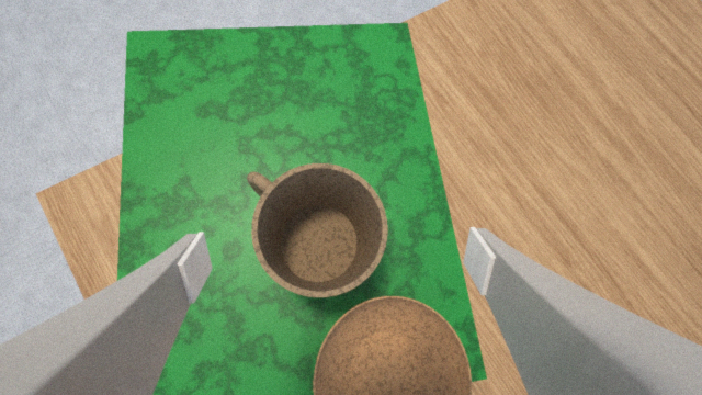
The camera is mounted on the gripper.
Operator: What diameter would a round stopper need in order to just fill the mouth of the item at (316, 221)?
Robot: roughly 9 centimetres
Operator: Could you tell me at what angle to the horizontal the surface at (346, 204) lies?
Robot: roughly 84°
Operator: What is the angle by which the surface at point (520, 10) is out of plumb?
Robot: roughly 90°
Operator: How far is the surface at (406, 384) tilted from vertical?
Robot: roughly 90°
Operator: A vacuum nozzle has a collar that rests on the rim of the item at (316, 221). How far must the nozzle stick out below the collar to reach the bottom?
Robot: roughly 9 centimetres
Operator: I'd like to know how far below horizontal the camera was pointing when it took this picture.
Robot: roughly 73°
